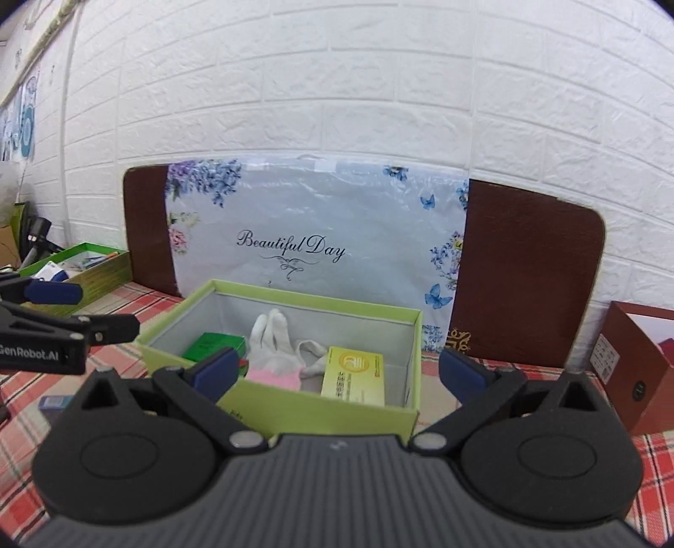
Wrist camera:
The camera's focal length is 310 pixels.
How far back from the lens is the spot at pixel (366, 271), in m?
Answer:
0.414 metres.
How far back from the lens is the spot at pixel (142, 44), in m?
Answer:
0.417 metres.
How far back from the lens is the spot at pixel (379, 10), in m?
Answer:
0.309 metres.
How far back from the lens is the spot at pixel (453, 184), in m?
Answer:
0.348 metres.
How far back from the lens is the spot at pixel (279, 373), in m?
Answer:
0.339 metres.
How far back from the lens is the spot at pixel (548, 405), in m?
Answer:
0.062 metres.
